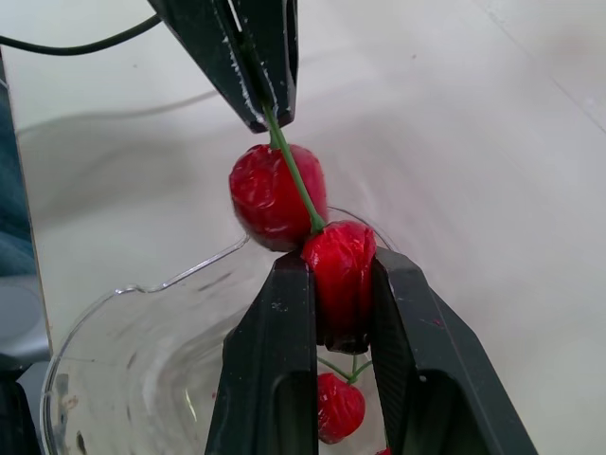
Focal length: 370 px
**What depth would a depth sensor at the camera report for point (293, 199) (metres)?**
About 0.084m.

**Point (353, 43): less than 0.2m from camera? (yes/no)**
No.

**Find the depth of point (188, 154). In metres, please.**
About 0.265m.

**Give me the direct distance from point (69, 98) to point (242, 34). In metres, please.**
About 0.289m.

